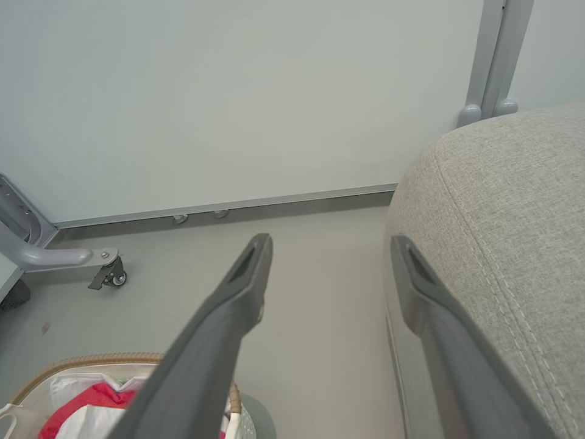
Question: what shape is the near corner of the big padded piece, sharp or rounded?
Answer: Its corner is rounded.

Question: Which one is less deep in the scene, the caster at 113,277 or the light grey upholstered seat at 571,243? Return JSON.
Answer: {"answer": "light grey upholstered seat"}

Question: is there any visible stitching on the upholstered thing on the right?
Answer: Yes, a line of stitching runs along its fabric.

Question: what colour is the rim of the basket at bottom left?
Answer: The basket's rim is tan brown.

